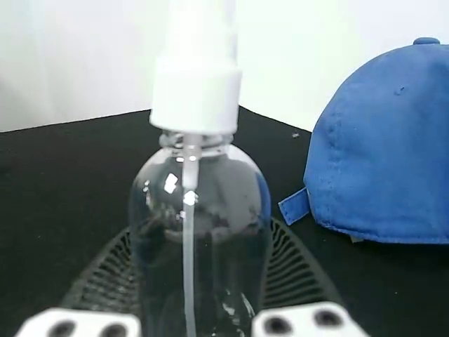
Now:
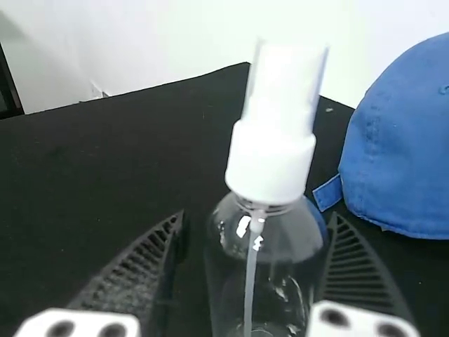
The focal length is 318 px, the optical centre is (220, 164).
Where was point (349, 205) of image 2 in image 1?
[317, 216]
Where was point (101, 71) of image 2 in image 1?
[72, 111]
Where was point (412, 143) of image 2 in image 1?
[374, 145]
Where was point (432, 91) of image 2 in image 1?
[389, 94]
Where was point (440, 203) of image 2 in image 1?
[408, 205]
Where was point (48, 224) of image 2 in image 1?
out of view
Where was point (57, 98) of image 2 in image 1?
hidden
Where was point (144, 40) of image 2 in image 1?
[116, 78]
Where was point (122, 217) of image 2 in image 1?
[65, 231]
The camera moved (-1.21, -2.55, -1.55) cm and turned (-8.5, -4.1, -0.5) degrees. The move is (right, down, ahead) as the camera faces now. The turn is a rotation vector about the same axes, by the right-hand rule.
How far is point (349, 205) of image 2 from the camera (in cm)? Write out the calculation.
Same point in image 1: (317, 216)
Lens distortion: small
Without the rotation = (317, 216) rotated by (8.5, 4.1, 0.5) degrees = (341, 170)
Parallax in y = 170 − 205 = -35 px
Pixels from centre = 170 − 164 = 6 px
Depth = (focal length × move down − pixels from centre × move ahead) ÷ parallax = (318 × (-2.55) − 6 × (-1.55)) ÷ (-35) = (-810.9 − (-9.3)) ÷ (-35) = -801.6 ÷ (-35) = 22.9 cm
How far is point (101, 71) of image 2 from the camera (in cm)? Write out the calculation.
Same point in image 1: (72, 111)
Lens distortion: small
Without the rotation = (72, 111) rotated by (8.5, 4.1, 0.5) degrees = (95, 62)
Parallax in y = 62 − 71 = -9 px, too small to triangulate
Depth by eye ≈ 96.9 cm
